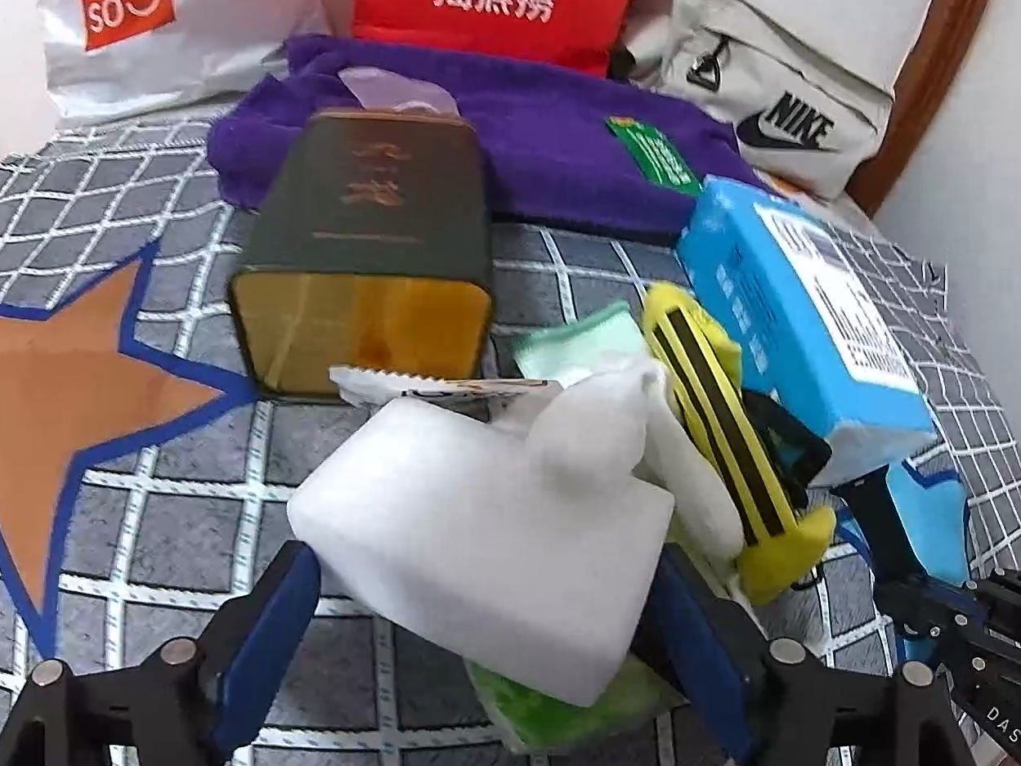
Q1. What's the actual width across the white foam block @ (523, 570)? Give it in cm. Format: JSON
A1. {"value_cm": 5}

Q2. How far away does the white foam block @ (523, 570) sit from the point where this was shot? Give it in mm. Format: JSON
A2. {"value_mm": 100}

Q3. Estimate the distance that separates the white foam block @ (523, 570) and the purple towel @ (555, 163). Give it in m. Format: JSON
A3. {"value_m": 0.21}

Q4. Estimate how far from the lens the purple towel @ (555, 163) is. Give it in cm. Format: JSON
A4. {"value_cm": 24}

